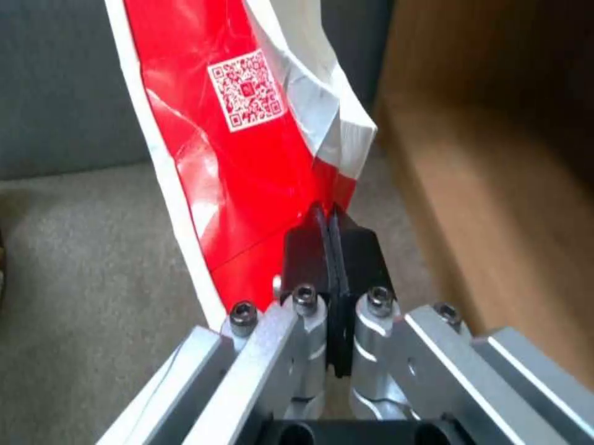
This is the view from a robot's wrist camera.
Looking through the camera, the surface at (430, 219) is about 0.35 meters away.
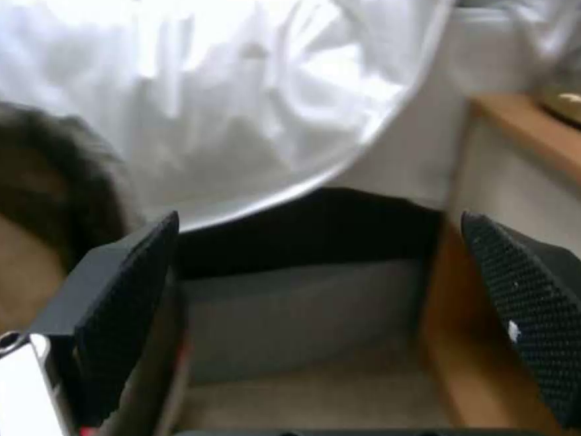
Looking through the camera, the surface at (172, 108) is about 0.40 meters away.
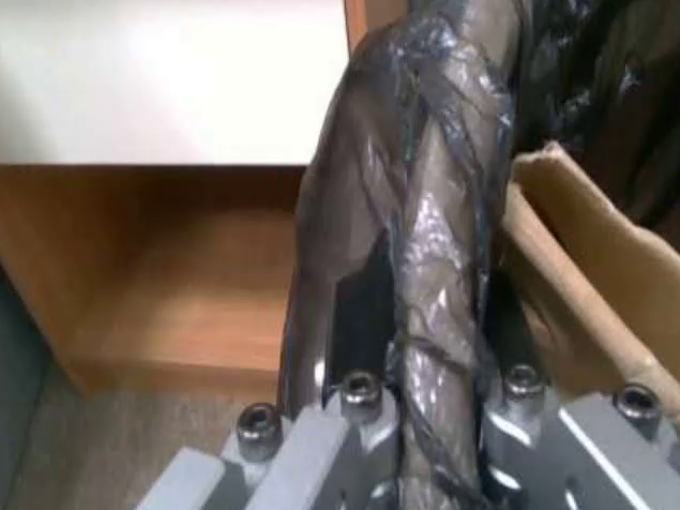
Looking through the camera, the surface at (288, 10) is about 0.36 meters away.
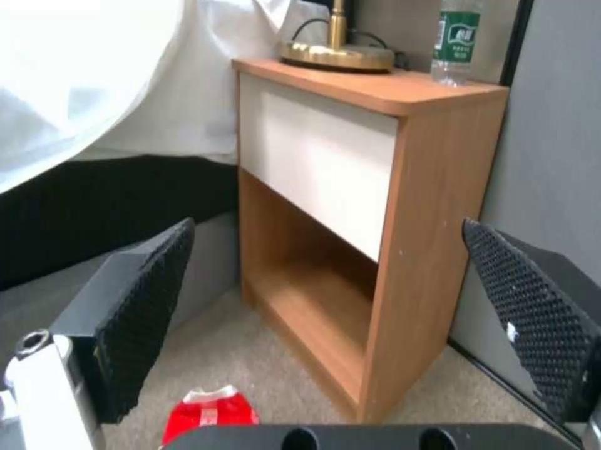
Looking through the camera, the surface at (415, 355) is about 0.59 meters away.
